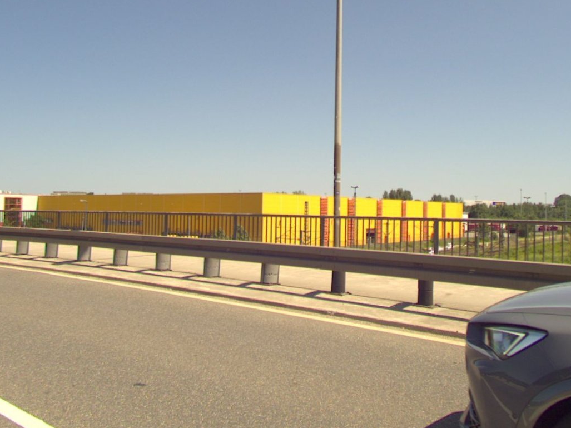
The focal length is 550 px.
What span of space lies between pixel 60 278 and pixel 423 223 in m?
6.72

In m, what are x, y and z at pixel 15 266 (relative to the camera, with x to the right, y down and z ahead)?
(-5.85, 1.09, 12.22)

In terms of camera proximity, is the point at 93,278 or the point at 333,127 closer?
the point at 93,278

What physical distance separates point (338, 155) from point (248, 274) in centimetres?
303

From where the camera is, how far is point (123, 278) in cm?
999

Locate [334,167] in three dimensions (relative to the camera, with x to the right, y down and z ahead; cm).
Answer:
(104, -95, 1152)

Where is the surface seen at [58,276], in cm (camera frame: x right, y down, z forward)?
(-435, 116, 1082)

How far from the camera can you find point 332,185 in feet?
36.7

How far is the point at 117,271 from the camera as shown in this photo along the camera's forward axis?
420 inches

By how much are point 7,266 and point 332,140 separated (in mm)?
7503

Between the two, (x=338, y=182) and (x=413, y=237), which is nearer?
(x=413, y=237)

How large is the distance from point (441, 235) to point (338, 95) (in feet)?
11.7

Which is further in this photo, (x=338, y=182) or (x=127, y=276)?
(x=338, y=182)

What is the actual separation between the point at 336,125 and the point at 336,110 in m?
0.30

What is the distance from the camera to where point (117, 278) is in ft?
32.8

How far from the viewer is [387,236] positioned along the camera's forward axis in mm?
10113

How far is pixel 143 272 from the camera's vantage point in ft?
34.9

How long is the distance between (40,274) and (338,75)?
23.3 feet

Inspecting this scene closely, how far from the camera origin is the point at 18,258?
44.3 feet

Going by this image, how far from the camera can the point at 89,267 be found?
11438 mm

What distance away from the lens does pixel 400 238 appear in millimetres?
10003
